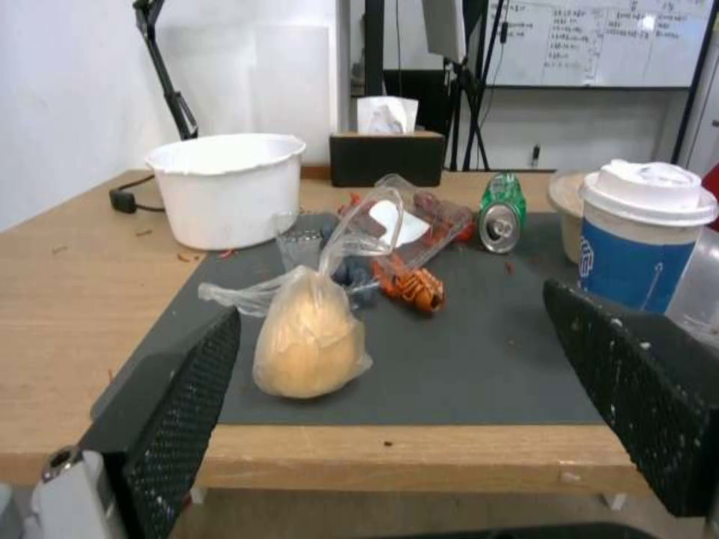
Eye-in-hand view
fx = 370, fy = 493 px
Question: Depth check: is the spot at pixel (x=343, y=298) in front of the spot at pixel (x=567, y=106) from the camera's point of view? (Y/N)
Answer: Y

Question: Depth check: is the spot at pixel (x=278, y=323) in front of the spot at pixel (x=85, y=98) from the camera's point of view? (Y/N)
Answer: Y

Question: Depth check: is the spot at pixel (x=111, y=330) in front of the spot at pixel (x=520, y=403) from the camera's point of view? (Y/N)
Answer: N

